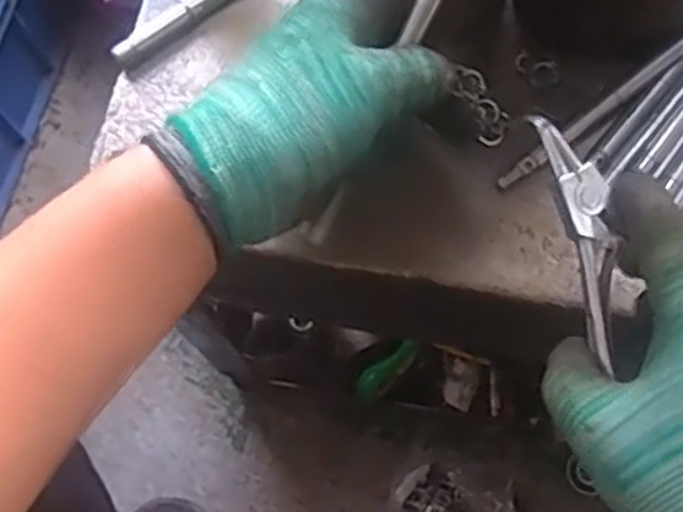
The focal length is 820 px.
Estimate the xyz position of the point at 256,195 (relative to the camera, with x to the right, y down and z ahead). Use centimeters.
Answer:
(-3.3, -2.4, 33.4)

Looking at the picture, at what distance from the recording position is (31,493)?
34.7cm

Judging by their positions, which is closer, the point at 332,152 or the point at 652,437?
the point at 652,437

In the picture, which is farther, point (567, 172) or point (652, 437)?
point (567, 172)

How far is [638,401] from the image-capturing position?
0.925 feet

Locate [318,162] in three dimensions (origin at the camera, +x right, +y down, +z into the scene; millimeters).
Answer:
(-8, -37, 331)

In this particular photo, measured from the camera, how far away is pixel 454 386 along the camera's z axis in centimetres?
82.7

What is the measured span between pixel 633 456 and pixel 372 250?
0.186 m

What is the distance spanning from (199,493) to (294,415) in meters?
0.118

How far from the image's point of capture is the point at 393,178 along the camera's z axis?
44.0 centimetres

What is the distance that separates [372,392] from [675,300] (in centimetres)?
51.5

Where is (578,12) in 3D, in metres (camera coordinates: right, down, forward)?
(0.132, -0.134, 0.448)

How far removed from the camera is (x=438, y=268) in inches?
16.38

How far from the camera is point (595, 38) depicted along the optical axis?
442mm

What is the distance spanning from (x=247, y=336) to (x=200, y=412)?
0.091m

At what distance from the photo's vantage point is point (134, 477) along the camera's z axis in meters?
0.822

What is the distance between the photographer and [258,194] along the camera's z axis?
0.334 meters

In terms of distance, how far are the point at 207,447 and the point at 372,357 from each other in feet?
0.636

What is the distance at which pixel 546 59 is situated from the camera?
45.1cm

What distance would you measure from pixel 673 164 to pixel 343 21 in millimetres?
187
